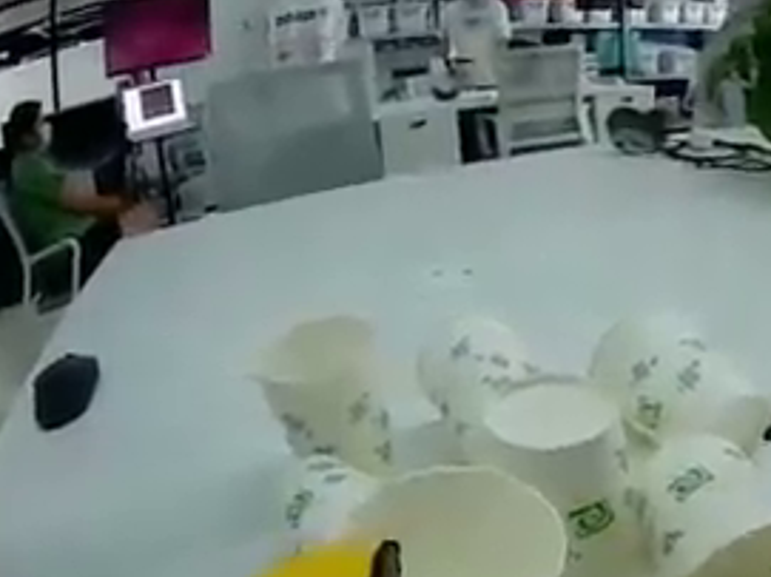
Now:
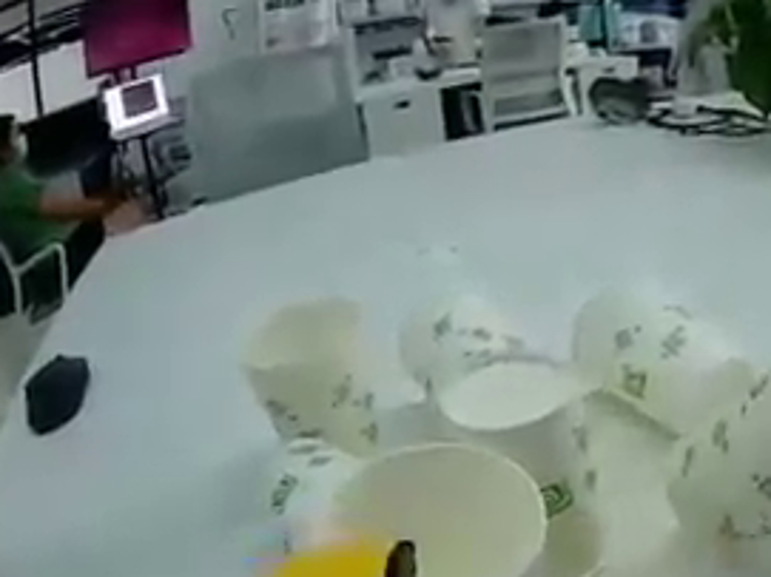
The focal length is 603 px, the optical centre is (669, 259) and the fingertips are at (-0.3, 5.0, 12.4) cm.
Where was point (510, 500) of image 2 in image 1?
[528, 526]
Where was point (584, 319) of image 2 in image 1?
[602, 350]
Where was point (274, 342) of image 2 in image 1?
[289, 356]
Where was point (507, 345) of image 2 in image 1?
[525, 372]
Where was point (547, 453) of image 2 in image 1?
[567, 481]
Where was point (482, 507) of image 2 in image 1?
[498, 532]
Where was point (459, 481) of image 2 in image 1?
[475, 505]
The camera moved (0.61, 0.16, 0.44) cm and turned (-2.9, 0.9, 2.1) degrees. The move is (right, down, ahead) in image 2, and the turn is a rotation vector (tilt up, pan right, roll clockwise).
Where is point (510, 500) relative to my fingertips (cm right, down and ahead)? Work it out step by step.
Match in image 1: (528, 526)
Lens distortion: too large to triangulate
Depth by eye ~ 16.7 cm
Right of the camera ~ -4.8 cm
Down from the camera ~ 7.3 cm
From the fingertips = (right, down, depth) - fingertips = (-4.8, 7.3, 16.7) - (-0.3, 5.0, 12.4) = (-4.5, 2.3, 4.3) cm
If I closed now, would that point be between the fingertips? no
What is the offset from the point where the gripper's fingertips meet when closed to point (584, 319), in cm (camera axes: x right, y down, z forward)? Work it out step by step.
Match in image 1: (602, 350)
Lens distortion: small
Without the rotation = (602, 350) rotated by (2.9, -0.9, -2.1) degrees = (596, 322)
Shift in x = 596 - 584 = 12 px
Pixels from centre = 596 - 669 = -73 px
Depth = (focal length * move right - pixels from centre * move ahead) / shift = (603 * 0.61 - (-73) * 0.44) / 12 = (367.83 - (-32.12)) / 12 = 399.95 / 12 = 33.3 cm
Right of the camera = (x - centre x) * depth / focal length = (584 - 669) * 33.3 / 603 = -4.7 cm
Down from the camera = (y - centre y) * depth / focal length = (319 - 259) * 33.3 / 603 = 3.3 cm
From the fingertips = (right, down, depth) - fingertips = (-4.7, 3.3, 33.3) - (-0.3, 5.0, 12.4) = (-4.4, -1.7, 20.9) cm
If I closed now, would that point be between the fingertips? no
